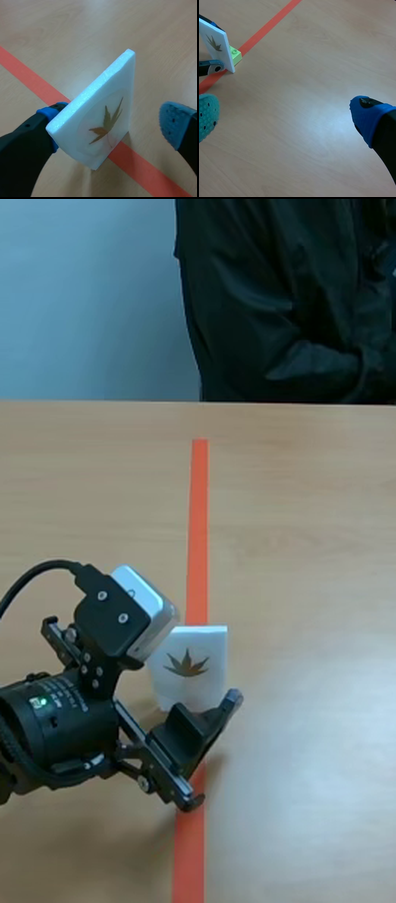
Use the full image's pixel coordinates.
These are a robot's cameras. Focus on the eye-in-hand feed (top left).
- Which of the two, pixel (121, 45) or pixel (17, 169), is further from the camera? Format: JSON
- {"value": "pixel (121, 45)"}
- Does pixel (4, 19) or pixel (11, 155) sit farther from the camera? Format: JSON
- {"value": "pixel (4, 19)"}
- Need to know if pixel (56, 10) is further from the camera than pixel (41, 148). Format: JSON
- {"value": true}
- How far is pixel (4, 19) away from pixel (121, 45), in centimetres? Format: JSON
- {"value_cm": 19.0}
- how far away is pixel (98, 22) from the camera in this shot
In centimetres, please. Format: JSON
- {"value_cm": 23.9}
